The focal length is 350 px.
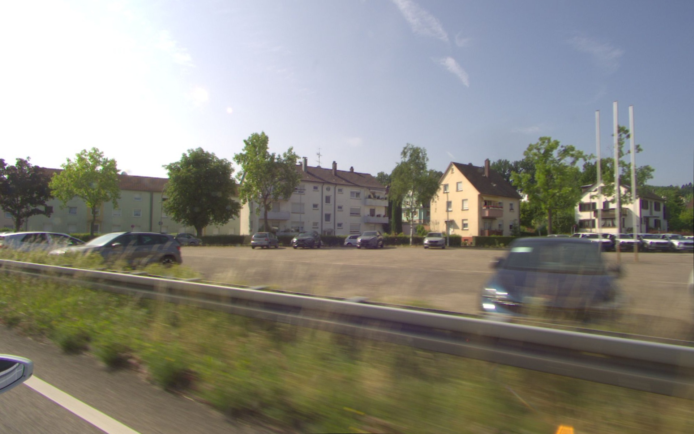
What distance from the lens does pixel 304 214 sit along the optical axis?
52884 millimetres

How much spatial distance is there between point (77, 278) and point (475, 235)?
49302 millimetres

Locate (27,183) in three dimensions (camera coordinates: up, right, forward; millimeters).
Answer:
(4103, -33884, 37620)

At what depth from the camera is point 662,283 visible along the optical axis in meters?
11.3

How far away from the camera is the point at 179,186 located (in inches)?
1842

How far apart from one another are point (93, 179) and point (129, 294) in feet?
127

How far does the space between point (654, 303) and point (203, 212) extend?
157ft

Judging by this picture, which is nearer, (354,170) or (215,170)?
(215,170)

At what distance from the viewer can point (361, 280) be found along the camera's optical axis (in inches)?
474

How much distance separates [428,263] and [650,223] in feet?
192

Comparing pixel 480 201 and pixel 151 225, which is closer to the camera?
pixel 480 201

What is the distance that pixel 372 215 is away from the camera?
5776 centimetres

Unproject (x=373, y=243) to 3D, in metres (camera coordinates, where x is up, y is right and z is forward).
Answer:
(-1.67, 2.23, 30.73)

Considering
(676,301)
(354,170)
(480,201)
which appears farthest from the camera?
(354,170)

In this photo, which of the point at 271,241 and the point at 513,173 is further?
the point at 513,173

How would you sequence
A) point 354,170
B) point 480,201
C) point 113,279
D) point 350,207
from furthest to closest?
point 354,170
point 350,207
point 480,201
point 113,279

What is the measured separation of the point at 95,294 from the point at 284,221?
46054mm

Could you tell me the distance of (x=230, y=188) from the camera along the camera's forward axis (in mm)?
52662

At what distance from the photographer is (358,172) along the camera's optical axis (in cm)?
6348

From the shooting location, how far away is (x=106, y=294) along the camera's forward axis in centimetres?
561

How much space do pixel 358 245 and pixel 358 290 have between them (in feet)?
68.6

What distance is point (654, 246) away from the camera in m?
31.6

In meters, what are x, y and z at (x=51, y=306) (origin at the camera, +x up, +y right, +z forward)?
(-1.18, -4.36, 5.23)
